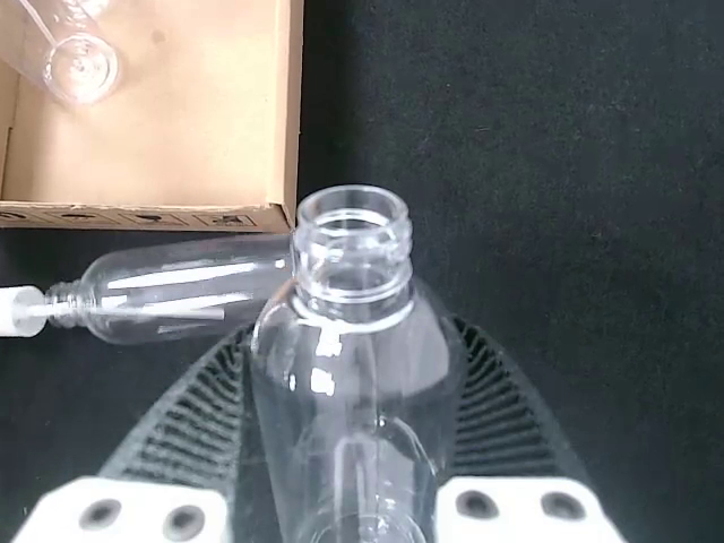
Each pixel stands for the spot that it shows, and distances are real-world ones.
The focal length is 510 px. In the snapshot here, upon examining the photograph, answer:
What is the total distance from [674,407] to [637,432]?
2.2 cm

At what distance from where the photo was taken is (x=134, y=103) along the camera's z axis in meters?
0.271

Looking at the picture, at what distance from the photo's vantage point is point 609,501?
23.5 cm

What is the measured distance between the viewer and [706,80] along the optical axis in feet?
0.868

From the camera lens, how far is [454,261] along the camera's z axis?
9.91 inches

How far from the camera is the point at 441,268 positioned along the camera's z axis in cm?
25.1

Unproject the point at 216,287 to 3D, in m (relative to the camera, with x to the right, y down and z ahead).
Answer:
(-0.064, 0.010, 0.235)

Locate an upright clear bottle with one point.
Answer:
[352, 307]

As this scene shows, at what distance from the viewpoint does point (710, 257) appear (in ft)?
0.822

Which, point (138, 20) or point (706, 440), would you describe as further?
point (138, 20)

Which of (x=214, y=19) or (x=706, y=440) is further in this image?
(x=214, y=19)

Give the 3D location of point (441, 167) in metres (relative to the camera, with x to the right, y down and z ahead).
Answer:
(0.043, -0.049, 0.259)

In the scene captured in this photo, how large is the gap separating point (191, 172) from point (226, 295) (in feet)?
0.237

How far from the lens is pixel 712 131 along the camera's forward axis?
26.0 cm

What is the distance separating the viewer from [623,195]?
0.256 metres

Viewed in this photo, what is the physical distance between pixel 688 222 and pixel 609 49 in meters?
0.098

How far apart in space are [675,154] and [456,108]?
112 millimetres
